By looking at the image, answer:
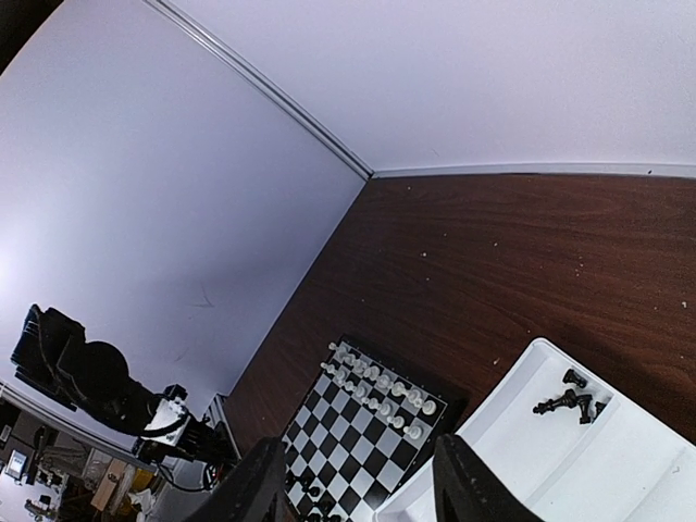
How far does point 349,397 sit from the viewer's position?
0.52m

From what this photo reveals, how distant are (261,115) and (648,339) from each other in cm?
88.6

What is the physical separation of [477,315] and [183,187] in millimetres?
689

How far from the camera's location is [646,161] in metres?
0.37

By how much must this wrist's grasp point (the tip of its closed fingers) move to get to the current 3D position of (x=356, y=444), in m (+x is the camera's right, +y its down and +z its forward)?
(0.001, 0.197, 0.364)

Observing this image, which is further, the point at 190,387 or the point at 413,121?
the point at 190,387

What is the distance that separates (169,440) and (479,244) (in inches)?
18.70

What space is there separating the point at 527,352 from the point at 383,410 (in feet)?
0.69

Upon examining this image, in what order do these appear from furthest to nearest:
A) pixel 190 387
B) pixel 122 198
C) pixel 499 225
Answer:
pixel 190 387
pixel 122 198
pixel 499 225

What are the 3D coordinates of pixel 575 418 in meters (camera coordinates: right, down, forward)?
(0.212, 0.153, 0.287)

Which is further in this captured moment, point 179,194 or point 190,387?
point 190,387

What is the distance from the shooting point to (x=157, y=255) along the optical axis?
0.78 meters

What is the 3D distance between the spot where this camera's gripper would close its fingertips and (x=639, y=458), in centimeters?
29.9

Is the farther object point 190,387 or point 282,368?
point 190,387

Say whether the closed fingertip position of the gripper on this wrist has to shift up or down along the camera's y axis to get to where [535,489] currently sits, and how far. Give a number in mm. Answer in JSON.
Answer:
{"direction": "down", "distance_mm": 164}

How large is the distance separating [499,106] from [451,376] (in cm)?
38.5

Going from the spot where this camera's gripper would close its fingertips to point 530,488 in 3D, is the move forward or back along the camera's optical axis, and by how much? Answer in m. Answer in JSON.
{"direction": "forward", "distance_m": 0.185}

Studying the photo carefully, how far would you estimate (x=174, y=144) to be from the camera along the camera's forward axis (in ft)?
2.49

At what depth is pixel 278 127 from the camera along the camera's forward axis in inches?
34.53

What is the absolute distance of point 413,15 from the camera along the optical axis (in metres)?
0.42

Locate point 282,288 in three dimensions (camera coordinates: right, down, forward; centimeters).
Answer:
(-18.5, 7.9, 93.8)

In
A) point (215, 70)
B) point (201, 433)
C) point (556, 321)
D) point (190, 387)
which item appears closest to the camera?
point (201, 433)

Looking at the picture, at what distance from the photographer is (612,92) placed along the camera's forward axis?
329 millimetres

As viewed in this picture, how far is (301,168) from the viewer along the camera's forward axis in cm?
92.1

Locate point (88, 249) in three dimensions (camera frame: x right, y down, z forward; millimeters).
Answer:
(-606, -20, 693)

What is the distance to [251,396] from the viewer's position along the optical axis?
76.7cm

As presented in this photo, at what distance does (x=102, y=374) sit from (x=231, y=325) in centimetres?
62.0
